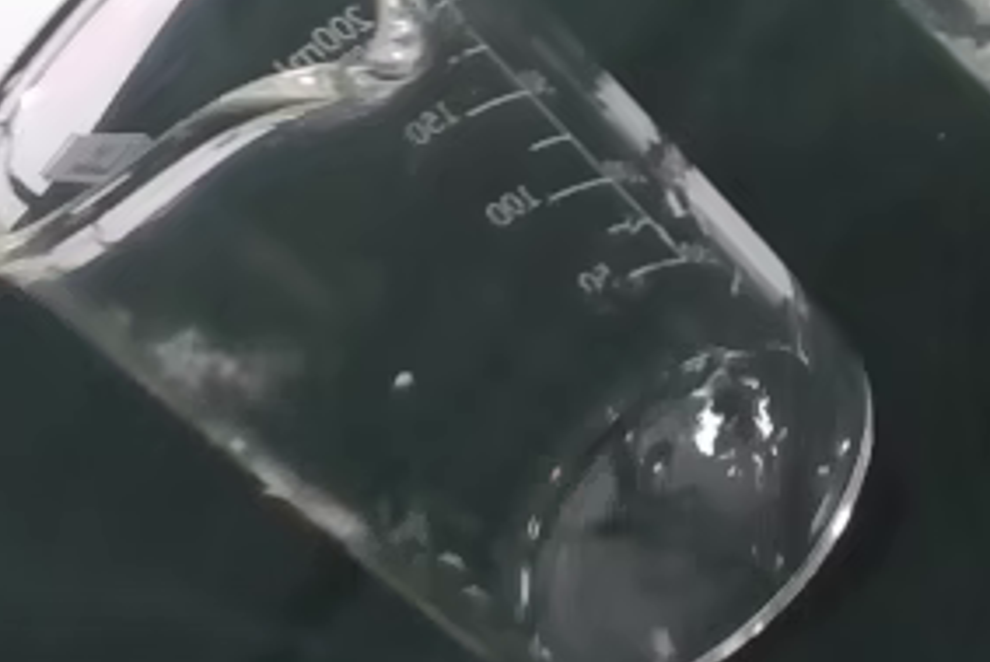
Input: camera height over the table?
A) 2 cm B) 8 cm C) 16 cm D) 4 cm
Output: C
